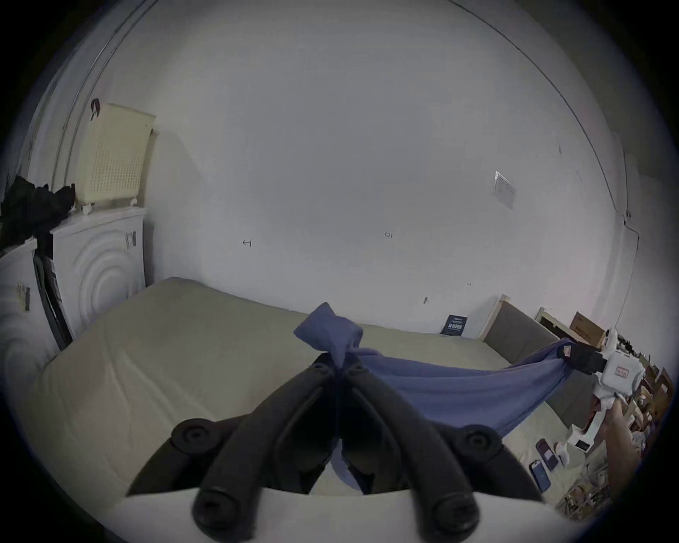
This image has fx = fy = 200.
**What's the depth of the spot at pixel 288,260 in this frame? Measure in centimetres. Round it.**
91 centimeters.

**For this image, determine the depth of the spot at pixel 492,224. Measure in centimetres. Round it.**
95 centimeters.

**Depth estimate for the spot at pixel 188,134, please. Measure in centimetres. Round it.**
66 centimeters.

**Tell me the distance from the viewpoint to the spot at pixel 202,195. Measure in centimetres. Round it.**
78 centimeters.

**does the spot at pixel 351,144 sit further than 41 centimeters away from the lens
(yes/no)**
Yes.

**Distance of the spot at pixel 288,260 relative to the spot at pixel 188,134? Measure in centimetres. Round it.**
87 centimeters.

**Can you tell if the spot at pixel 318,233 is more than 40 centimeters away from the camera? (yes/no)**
Yes.

